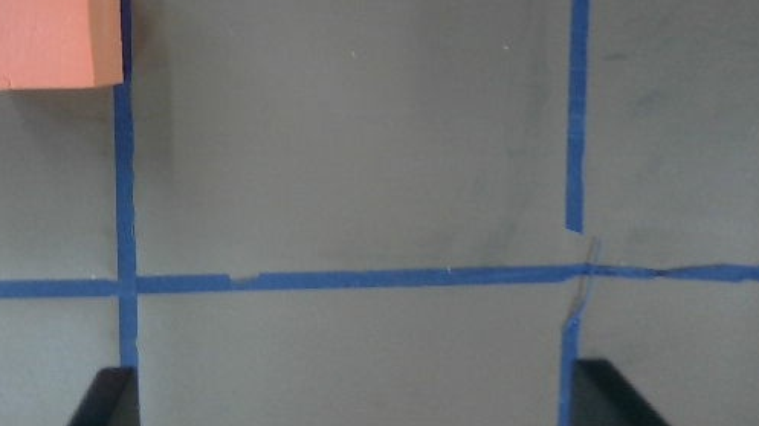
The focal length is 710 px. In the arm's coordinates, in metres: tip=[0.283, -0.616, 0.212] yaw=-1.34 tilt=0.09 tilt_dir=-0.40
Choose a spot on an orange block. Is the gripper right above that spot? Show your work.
Orange block: pixel (32, 19)
Spot straight below the gripper: (301, 218)
Error right in the image ≈ -0.117 m
Error up in the image ≈ 0.100 m
Image right, in the arm's axes = (cos(yaw), sin(yaw)) = (cos(-1.34), sin(-1.34)) = (0.229, -0.973)
Image up, in the arm's axes = (-sin(yaw), cos(yaw)) = (0.973, 0.229)
Move = error right * image right + error up * image up = -0.117 * (0.229, -0.973) + 0.100 * (0.973, 0.229) = (0.071, 0.137) m
Target = tip + move = (0.283, -0.616) + (0.071, 0.137) = (0.354, -0.479) m
Distance to move = sqrt(0.071^2 + 0.137^2) = 0.154 m
Lined up (within 0.02 m)? 0.154 >= 0.02, so no
